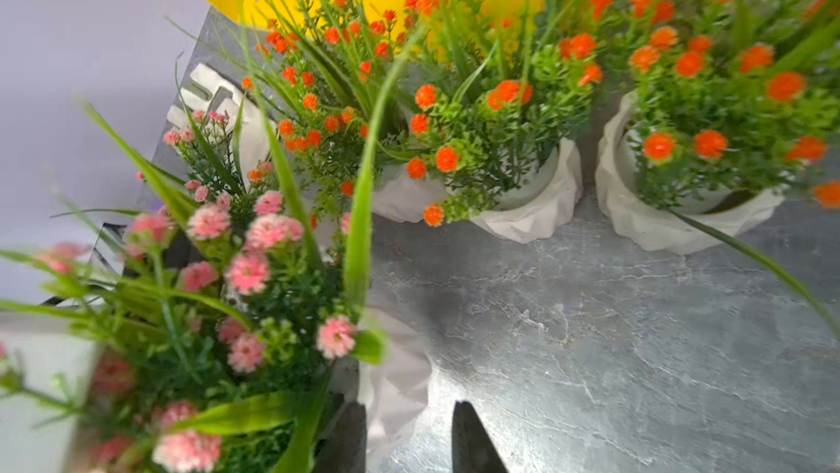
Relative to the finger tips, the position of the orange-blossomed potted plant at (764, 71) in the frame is higher.
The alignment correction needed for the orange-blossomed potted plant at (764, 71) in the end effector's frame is 11.8 cm right and 7.8 cm up.
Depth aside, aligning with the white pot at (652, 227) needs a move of 13.4 cm right and 0.0 cm up.
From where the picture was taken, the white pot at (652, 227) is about 19.3 cm away.
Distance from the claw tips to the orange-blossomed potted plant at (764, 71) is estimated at 15.5 cm.
